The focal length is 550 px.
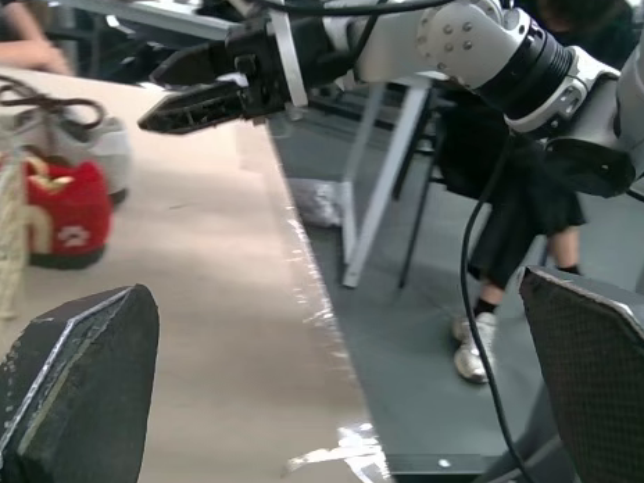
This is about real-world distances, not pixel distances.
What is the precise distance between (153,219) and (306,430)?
22.1 cm

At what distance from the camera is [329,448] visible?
0.945ft

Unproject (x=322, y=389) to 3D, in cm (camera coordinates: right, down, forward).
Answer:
(0.0, 8.7, 32.5)

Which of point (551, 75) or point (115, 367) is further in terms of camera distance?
point (551, 75)

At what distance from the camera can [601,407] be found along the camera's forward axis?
0.258ft

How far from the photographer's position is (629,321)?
0.245ft

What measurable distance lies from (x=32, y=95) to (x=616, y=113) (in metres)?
0.396

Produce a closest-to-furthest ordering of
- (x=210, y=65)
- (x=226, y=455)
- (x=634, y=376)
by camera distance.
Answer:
(x=634, y=376) < (x=226, y=455) < (x=210, y=65)

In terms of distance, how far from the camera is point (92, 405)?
0.065m

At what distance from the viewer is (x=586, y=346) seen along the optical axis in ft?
0.271

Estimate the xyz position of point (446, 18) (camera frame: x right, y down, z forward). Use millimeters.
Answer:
(77, -139, 359)

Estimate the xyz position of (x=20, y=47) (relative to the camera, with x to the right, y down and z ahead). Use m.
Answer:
(-0.577, -0.371, 1.030)

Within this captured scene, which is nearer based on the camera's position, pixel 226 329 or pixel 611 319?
pixel 611 319

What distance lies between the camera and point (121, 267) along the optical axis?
0.372 m

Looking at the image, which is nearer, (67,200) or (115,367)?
(115,367)

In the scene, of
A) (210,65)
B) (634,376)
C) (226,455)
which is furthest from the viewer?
(210,65)

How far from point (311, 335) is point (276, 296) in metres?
0.043

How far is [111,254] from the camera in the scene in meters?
0.382

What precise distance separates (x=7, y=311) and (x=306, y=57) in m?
0.240

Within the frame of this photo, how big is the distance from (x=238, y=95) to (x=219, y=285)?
0.429 feet

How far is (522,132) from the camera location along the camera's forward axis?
0.421 metres

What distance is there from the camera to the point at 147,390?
89mm
